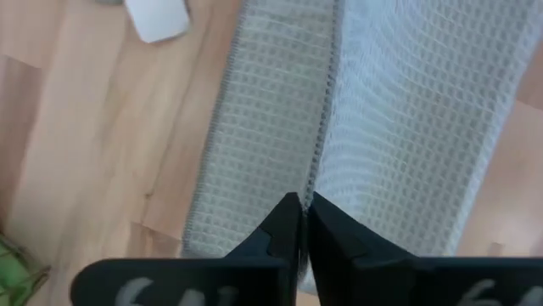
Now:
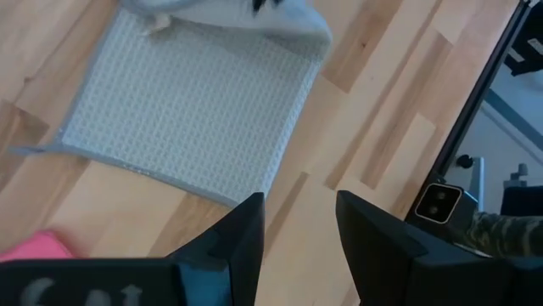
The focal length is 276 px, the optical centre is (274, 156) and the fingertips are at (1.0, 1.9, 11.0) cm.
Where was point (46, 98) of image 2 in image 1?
[169, 211]
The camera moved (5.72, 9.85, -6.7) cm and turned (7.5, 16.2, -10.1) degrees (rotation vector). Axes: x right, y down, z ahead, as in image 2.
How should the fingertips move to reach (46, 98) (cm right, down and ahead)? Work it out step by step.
In image 1: (169, 211)
Lens distortion: small
With the camera's turn undone = (169, 211) rotated by (-7.5, -16.2, 10.1) degrees = (46, 232)
Parallax in y = 232 − 98 = 134 px
Pixels from centre = 232 − 156 = 76 px
Depth = (focal length × move down − pixels from centre × move ahead) ÷ parallax = (276 × 9.85 − 76 × (-6.7)) ÷ 134 = (2718.6 − (-509.2)) ÷ 134 = 3227.8 ÷ 134 = 24.1 cm
Right of the camera ≈ -20.2 cm
Down from the camera ≈ -5.1 cm
Offset = (right, down, depth) − fingertips = (-20.2, -5.1, 24.1) − (1.0, 1.9, 11.0) = (-21.2, -7.0, 13.1) cm
Between the fingers? no
